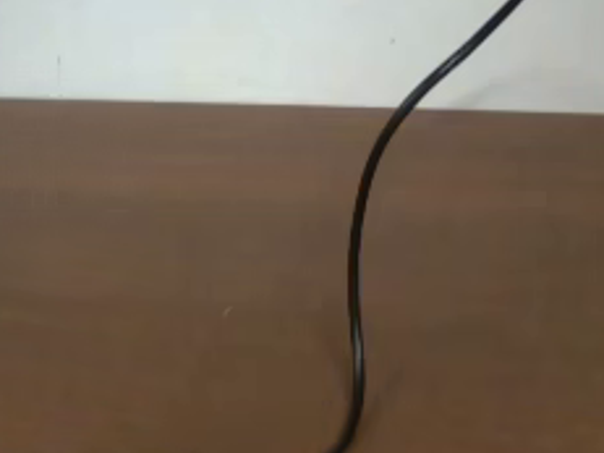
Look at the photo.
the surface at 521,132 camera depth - 584 mm
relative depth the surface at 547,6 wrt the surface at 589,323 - 171 mm
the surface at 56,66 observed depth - 672 mm
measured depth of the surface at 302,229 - 490 mm
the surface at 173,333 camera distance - 412 mm
